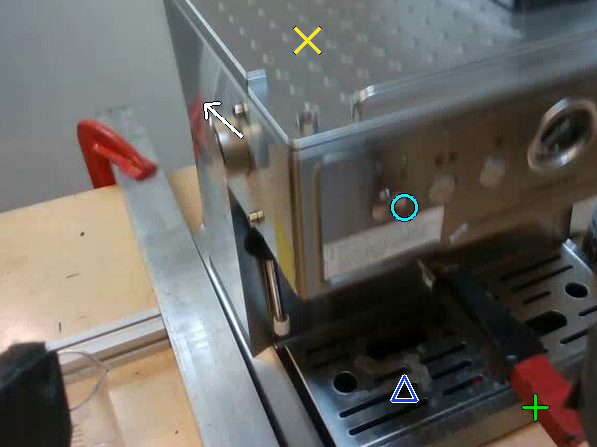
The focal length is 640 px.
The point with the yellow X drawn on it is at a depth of 35 cm.
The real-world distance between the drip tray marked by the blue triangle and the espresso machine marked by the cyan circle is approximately 22 cm.
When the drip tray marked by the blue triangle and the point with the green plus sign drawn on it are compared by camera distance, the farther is the drip tray marked by the blue triangle.
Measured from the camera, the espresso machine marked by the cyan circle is 32 cm away.
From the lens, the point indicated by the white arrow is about 42 cm away.
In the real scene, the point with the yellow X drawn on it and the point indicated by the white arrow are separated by 10 cm, point to point.
